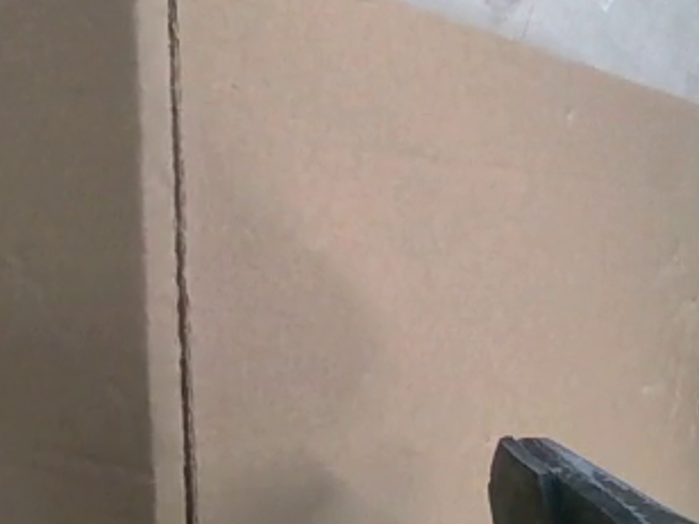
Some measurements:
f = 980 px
Question: Please determine how far apart pixel <214, 191> and pixel <153, 130> are. Use cm. Just the number.
Answer: 1.4

Question: What distance separates pixel <28, 448> from the camera (cm)? Just the number.
Answer: 14.7

Question: What's the z-distance of pixel <448, 44> from the camera (cm)? Just the number.
Answer: 20.0

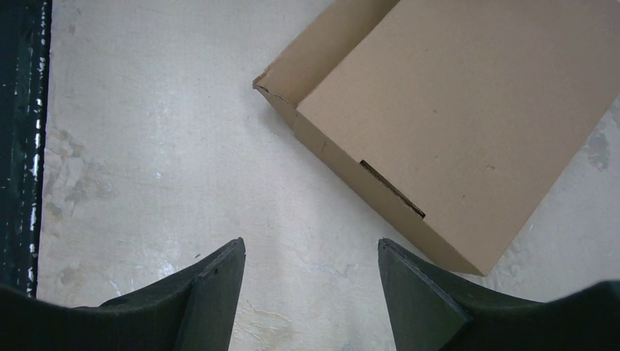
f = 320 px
Question: Please determine how far apart pixel <604, 235> and pixel <236, 142> are. Use cm. Just the number.
Answer: 35.5

Question: What distance separates pixel <604, 235> from the camera (cm)? Just the number.
Answer: 29.7

Question: What's the z-distance of pixel <312, 50> from the camera (cm)? Just the number.
Answer: 27.4

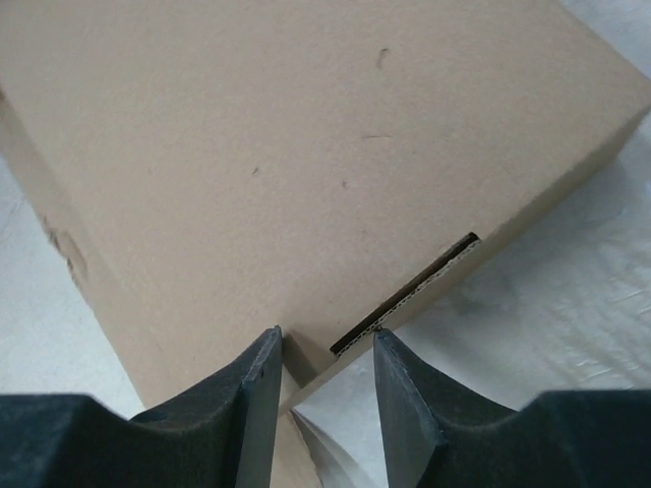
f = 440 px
Question: Please determine how far apart pixel <247, 398> and pixel <436, 218> are. Use cm. Just the number.
Answer: 7.8

Question: What distance separates pixel <436, 218> from the camera (cm)? Just the number.
Answer: 13.4

Question: What's the z-distance of pixel <286, 37> from the camera (cm)? Just the number.
Answer: 15.5

